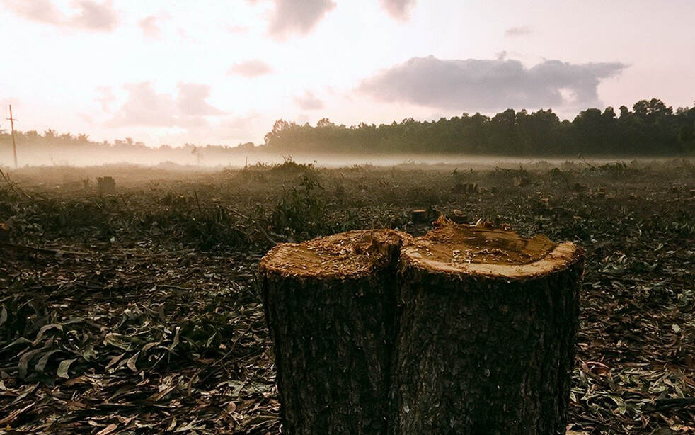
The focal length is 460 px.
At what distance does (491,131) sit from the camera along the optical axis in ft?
197

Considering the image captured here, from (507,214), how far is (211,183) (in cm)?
1373

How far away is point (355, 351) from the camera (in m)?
1.79

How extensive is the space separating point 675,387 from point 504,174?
1904 centimetres

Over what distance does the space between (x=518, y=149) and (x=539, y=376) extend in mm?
60648

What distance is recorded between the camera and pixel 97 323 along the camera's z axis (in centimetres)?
449

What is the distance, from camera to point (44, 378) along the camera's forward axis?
364cm

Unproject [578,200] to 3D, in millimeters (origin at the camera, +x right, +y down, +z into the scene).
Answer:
(6165, -441, 11558)

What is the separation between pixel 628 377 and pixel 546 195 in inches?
427

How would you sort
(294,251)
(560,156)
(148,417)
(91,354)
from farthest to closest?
(560,156)
(91,354)
(148,417)
(294,251)

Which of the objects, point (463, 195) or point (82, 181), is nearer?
point (463, 195)

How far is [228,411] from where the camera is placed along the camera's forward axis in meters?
3.05

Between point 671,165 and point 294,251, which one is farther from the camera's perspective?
point 671,165

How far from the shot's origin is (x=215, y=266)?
6.61m

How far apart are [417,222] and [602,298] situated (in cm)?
492

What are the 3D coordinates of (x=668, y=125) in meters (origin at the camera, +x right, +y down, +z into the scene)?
(38.42, -10.97, 50.63)

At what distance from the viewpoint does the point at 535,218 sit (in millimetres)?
9456

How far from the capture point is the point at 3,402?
11.0 ft

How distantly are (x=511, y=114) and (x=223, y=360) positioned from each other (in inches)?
2425

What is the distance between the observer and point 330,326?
5.82ft

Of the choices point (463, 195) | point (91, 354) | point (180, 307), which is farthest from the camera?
point (463, 195)

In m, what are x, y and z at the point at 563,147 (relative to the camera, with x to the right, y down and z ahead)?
(27.34, -8.84, 55.08)

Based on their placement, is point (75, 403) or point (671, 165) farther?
point (671, 165)
